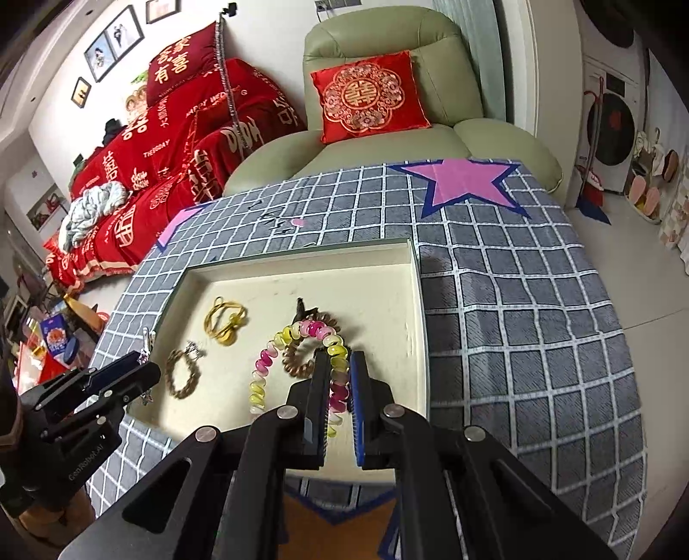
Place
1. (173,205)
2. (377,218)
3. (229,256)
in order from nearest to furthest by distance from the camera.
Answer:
(377,218) < (229,256) < (173,205)

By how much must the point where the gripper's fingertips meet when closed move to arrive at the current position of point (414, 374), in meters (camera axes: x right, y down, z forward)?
(0.060, 0.027, 0.068)

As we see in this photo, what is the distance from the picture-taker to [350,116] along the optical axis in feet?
2.609

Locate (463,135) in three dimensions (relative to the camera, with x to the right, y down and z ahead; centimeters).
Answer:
(41.1, -51.8, 67.6)

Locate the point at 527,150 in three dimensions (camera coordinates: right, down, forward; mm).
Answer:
(475, -361, 462)

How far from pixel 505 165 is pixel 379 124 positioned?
0.584 metres

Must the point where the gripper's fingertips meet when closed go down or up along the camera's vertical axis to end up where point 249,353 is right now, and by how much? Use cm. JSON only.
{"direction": "down", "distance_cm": 2.2}

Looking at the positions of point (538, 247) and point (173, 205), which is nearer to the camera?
point (538, 247)

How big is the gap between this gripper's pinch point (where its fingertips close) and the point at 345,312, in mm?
123

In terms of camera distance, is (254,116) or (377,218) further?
(254,116)

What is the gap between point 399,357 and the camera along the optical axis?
0.210m

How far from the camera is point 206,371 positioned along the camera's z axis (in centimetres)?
24.3

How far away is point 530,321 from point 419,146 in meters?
0.658

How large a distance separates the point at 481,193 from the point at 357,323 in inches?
10.52

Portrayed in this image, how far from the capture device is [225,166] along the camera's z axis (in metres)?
0.826

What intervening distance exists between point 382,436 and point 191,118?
5.779 ft

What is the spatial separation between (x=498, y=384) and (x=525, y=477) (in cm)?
15.4

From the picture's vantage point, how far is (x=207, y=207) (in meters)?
0.509

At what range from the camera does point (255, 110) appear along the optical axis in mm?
1048

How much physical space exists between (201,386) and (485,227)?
365 millimetres

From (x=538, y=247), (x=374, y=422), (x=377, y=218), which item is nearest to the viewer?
(x=374, y=422)

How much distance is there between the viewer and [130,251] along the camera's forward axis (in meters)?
1.186

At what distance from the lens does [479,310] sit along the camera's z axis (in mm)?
213

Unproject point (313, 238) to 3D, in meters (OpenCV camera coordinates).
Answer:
(-0.031, -0.072, 0.334)

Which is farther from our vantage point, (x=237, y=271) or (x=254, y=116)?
(x=254, y=116)

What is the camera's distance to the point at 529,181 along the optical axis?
314 millimetres

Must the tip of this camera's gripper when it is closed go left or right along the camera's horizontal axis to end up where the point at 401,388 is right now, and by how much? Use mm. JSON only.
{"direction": "right", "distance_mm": 49}
